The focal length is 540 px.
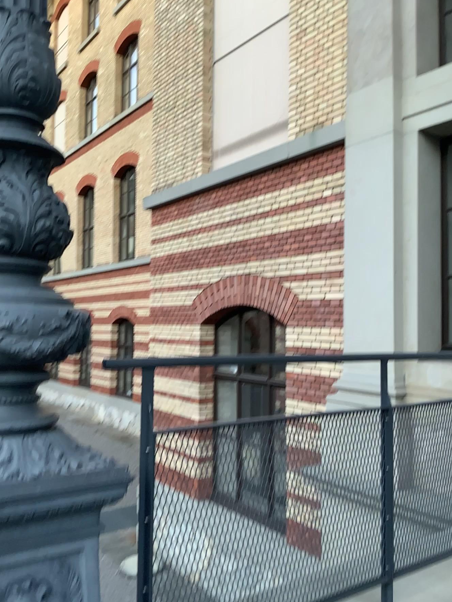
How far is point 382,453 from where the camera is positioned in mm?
2174

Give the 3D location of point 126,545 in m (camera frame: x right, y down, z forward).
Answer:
(-0.29, 0.72, 1.60)

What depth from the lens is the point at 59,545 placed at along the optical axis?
124 cm

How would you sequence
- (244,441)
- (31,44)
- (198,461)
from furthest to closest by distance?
1. (244,441)
2. (198,461)
3. (31,44)

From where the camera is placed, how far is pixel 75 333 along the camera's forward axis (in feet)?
4.41

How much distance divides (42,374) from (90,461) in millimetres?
238

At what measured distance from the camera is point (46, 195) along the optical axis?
1.32m

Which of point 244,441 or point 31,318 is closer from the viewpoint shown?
point 31,318

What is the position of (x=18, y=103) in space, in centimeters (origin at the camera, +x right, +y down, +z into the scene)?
(-50, -48, 131)

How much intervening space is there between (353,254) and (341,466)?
308 centimetres

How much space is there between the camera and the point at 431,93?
4.54 metres

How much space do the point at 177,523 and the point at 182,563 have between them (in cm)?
12

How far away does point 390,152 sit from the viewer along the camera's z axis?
471cm

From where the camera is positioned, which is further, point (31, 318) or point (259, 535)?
point (259, 535)

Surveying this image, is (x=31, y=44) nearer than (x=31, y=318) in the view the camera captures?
No

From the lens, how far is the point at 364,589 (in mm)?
2157

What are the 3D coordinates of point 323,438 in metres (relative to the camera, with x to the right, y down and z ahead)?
(0.36, 0.50, 1.99)

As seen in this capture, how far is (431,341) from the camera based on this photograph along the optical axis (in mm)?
4734

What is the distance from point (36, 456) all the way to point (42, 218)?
0.55 metres

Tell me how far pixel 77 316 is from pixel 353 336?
378 centimetres

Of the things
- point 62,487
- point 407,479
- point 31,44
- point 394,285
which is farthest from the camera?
point 394,285

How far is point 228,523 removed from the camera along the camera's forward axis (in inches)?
68.0

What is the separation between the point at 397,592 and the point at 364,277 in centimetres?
289
